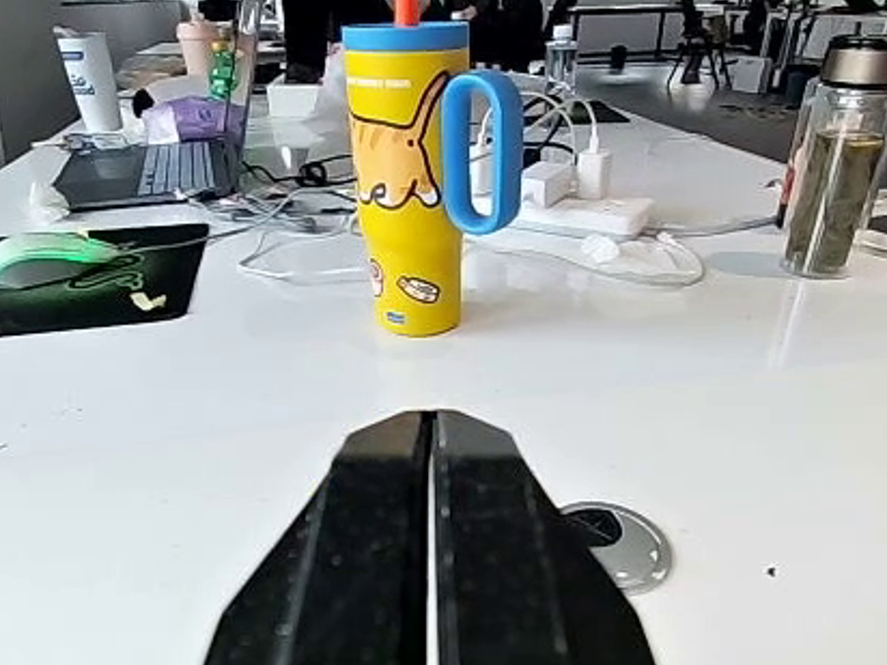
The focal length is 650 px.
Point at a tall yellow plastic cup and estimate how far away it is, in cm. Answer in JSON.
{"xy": [412, 80], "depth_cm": 40.4}
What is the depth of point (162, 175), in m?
0.923
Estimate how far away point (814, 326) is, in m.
0.489
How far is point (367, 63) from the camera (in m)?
0.406
